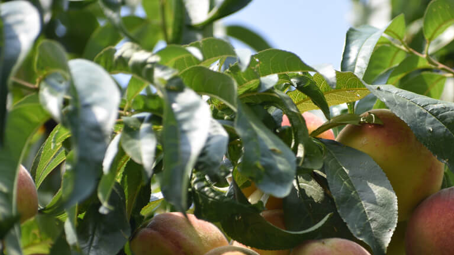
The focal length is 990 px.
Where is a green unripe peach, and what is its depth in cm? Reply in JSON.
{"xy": [397, 158], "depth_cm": 69.6}
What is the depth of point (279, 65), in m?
0.63
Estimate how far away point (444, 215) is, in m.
0.68
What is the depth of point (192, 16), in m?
0.58
